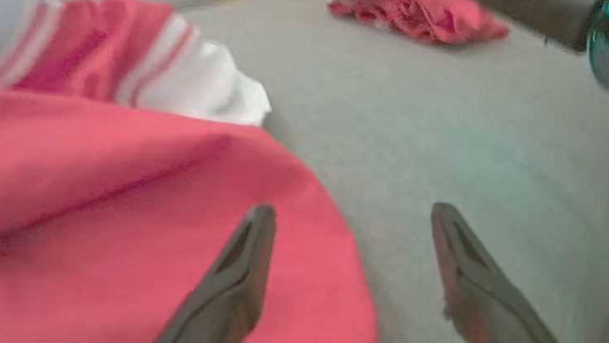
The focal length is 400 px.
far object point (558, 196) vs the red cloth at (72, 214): Point (558, 196)
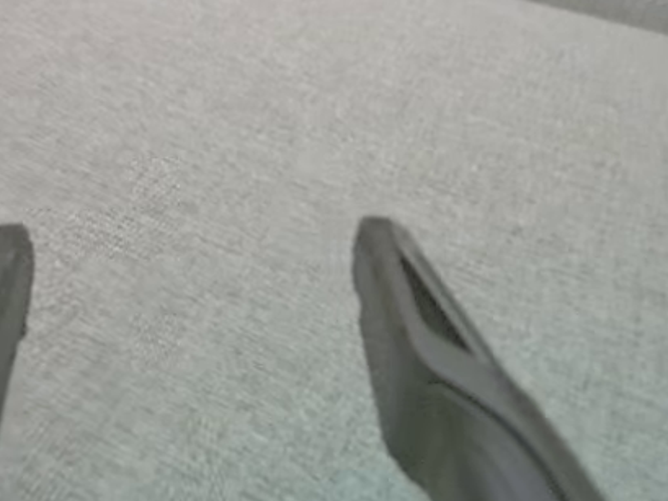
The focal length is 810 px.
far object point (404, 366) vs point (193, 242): Point (193, 242)
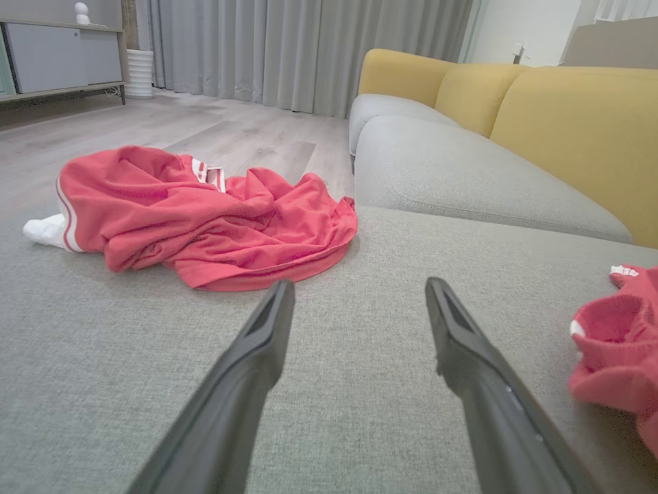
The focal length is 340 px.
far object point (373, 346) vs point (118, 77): Point (118, 77)
